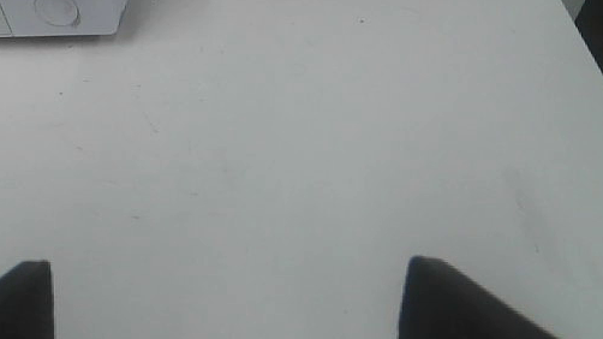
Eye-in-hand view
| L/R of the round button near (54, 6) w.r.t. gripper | left |
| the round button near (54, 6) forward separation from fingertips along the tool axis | 41 centimeters |
